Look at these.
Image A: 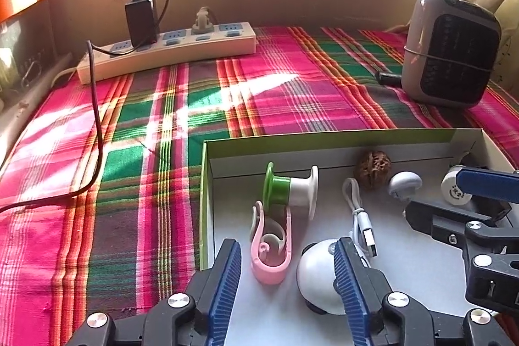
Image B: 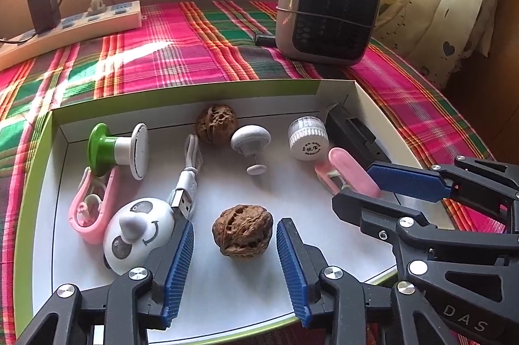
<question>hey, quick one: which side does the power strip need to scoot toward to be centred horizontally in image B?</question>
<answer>right</answer>
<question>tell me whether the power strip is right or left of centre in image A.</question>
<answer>left</answer>
